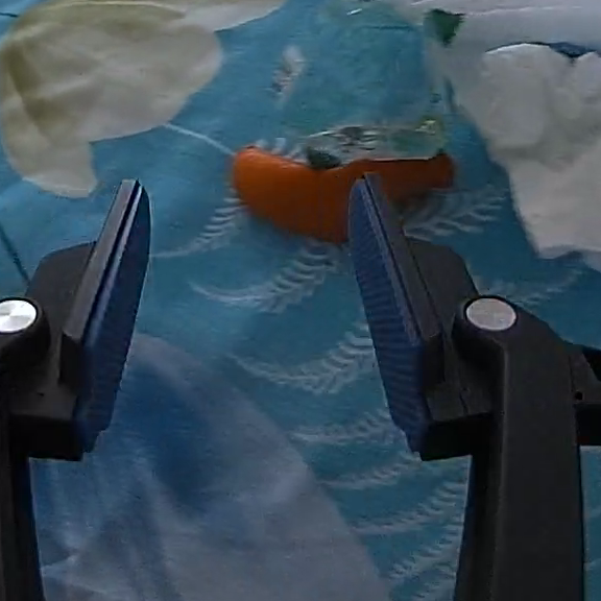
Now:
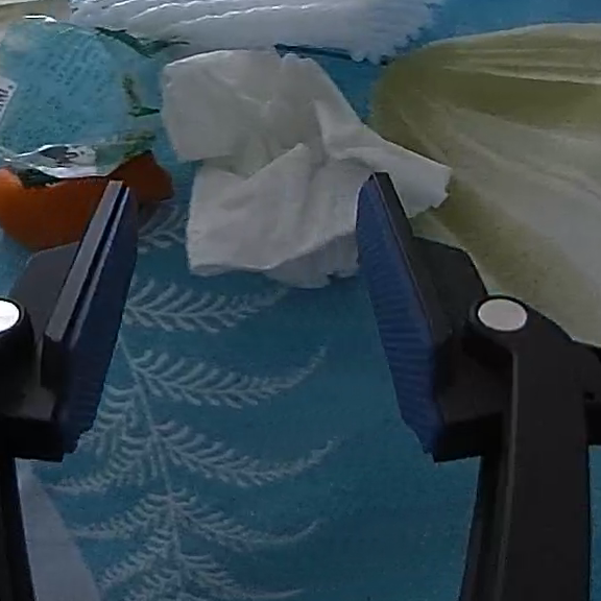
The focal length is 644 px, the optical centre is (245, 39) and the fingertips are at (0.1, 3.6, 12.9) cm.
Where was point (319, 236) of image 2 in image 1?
out of view
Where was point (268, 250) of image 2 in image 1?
out of view
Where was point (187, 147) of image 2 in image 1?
[501, 135]
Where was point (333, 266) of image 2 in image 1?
out of view
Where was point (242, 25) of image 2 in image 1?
[520, 22]
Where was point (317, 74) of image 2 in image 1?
out of view
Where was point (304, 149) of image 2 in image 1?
out of view
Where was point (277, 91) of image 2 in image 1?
[589, 88]
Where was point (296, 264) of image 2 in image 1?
out of view
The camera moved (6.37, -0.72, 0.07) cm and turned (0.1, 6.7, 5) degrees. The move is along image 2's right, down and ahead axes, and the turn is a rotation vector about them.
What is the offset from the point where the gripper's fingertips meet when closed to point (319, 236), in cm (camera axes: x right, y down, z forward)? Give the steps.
Same point in image 1: out of view, so can't triangulate
Estimated depth ≈ 14.2 cm
Right of the camera ≈ 1.7 cm
Down from the camera ≈ 4.5 cm
Offset = (right, down, depth) - fingertips = (1.7, 4.5, 14.2) - (0.1, 3.6, 12.9) = (1.6, 0.9, 1.3) cm
If I closed now, would that point be between the fingertips? maybe
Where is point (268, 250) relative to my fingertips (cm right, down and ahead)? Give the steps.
Same point in image 1: out of view, so can't triangulate
Estimated depth ≈ 14.3 cm
Right of the camera ≈ 0.5 cm
Down from the camera ≈ 4.9 cm
Offset = (right, down, depth) - fingertips = (0.5, 4.9, 14.3) - (0.1, 3.6, 12.9) = (0.4, 1.3, 1.4) cm
If I closed now, would that point be between the fingertips? maybe
